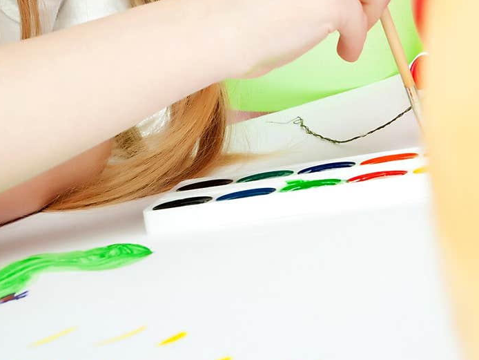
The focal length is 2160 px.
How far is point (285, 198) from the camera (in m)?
0.80
